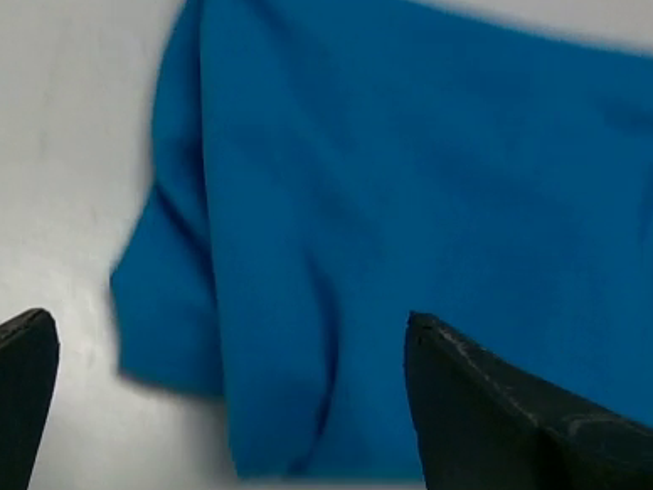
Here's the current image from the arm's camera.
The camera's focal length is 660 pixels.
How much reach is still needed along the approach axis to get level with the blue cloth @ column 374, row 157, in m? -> 0.095 metres
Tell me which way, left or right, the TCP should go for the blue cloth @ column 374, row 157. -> right
